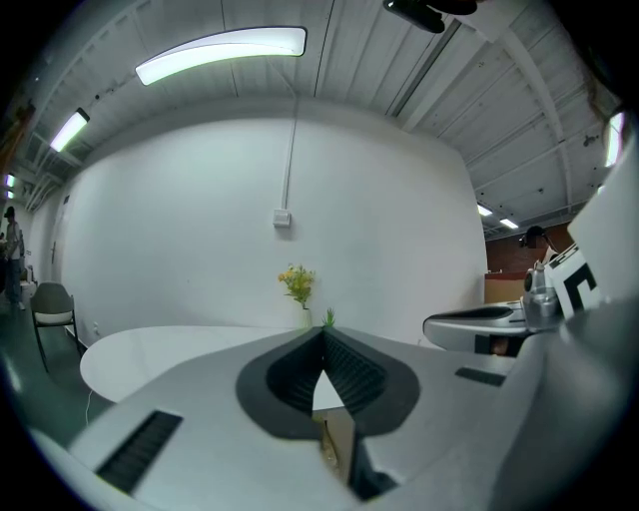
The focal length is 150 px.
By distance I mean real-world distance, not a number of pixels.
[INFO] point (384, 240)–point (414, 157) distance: 86.6 centimetres
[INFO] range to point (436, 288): 88.8 centimetres
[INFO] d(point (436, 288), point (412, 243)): 37.7 centimetres
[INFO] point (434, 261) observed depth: 91.4 centimetres
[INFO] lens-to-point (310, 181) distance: 84.7 centimetres
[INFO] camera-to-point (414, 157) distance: 103.8 centimetres
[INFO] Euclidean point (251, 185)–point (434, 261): 129.5 centimetres
